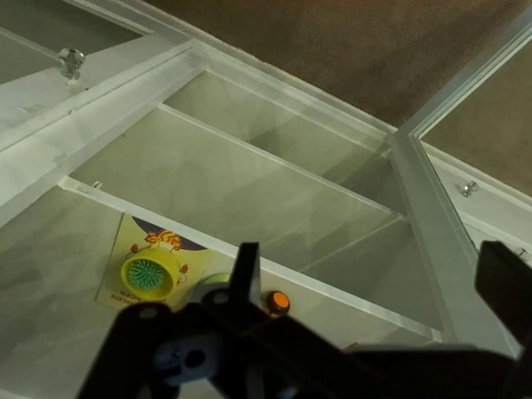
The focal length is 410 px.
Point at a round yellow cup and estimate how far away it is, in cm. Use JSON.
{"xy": [157, 255], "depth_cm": 43.0}
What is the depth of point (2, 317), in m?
0.53
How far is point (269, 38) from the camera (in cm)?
96.6
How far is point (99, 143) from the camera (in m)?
0.49
